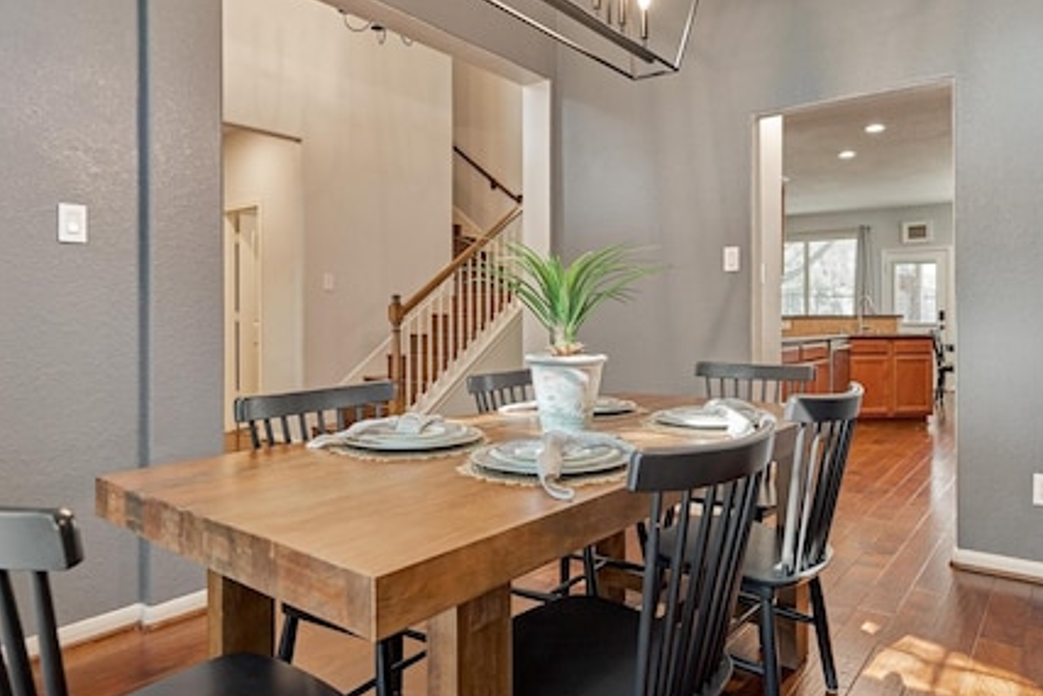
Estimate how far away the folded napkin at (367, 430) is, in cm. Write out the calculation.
Edge pixels: (312, 439), (440, 433)
True size ≈ 29.0 cm
Size in the image = √((440 − 312)² + (439 − 433)²) = 128 px
Focal length ≈ 700 px
Distance from the camera = focal length × true size / size in the image = 700 × 29.0 / 128 = 158.6 cm
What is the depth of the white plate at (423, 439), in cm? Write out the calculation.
Edge pixels: (342, 442), (481, 433)
True size ≈ 30.4 cm
Size in the image = √((481 − 342)² + (442 − 433)²) = 139 px
Distance from the camera = focal length × true size / size in the image = 700 × 30.4 / 139 = 153.1 cm
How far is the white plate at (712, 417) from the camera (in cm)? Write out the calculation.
Edge pixels: (654, 415), (759, 423)
True size ≈ 26.9 cm
Size in the image = √((759 − 654)² + (423 − 415)²) = 105 px
Distance from the camera = focal length × true size / size in the image = 700 × 26.9 / 105 = 179.3 cm
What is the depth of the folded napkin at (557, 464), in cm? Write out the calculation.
Edge pixels: (536, 459), (630, 459)
True size ≈ 16.0 cm
Size in the image = 630 − 536 = 94 px
Distance from the camera = focal length × true size / size in the image = 700 × 16.0 / 94 = 119.1 cm
